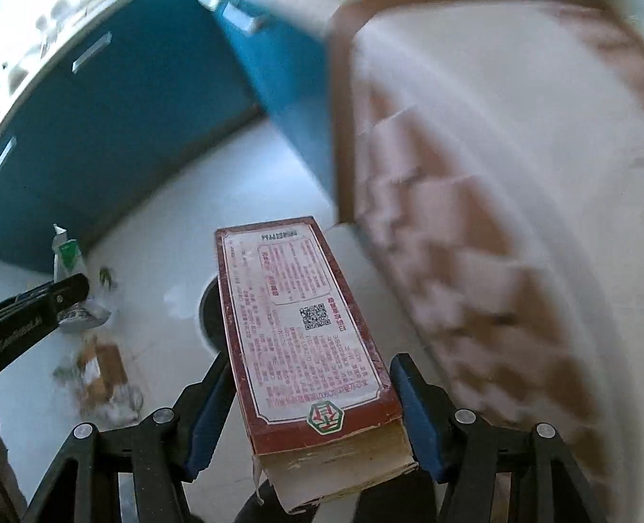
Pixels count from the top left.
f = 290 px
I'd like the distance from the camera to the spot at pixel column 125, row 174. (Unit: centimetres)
89
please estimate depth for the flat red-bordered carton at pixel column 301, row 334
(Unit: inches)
4
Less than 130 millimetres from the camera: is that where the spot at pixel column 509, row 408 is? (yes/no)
no
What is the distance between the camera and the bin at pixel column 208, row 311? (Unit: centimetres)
69
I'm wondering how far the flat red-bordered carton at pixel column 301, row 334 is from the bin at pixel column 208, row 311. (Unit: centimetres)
66
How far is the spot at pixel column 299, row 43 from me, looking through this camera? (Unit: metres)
0.27
